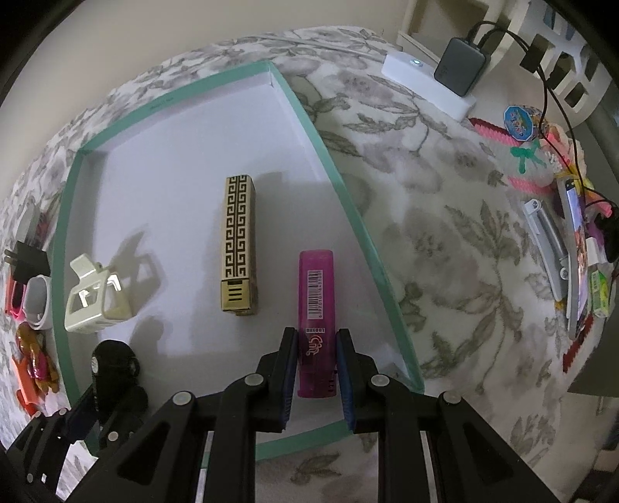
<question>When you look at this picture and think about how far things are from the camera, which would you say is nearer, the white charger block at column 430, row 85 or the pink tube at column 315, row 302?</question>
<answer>pink tube</answer>
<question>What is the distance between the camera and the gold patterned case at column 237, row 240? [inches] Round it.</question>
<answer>5</answer>
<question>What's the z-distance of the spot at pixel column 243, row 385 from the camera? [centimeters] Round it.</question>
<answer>7</answer>
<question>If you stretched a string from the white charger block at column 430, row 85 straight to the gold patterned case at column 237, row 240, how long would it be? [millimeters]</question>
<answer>262</answer>
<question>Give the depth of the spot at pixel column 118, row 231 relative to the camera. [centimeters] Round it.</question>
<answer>14</answer>
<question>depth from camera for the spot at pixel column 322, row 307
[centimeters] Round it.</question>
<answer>12</answer>
